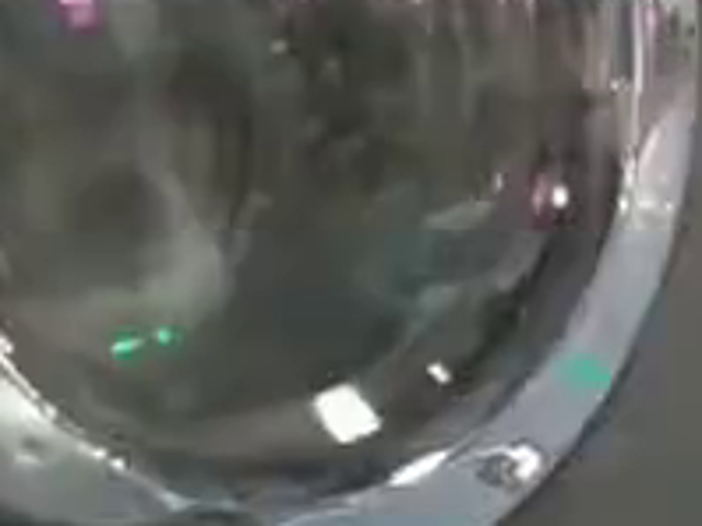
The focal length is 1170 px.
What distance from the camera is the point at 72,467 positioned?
506mm

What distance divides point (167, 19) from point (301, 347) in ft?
0.61

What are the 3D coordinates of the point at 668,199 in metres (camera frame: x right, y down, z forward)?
(0.168, -0.032, 0.659)

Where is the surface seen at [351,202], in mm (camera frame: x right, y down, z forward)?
(-2, -31, 648)

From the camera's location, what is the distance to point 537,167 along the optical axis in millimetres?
657

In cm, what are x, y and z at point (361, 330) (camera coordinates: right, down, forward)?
(0.4, 3.8, 64.5)

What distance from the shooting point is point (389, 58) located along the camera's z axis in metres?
0.65

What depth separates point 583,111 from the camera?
0.65 metres

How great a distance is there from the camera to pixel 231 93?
625 millimetres

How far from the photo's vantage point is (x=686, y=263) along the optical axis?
2.533 feet

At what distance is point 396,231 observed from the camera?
0.65m

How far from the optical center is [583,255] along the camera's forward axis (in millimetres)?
639

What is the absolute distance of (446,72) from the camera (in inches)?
25.66

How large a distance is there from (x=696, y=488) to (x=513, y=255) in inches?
9.96
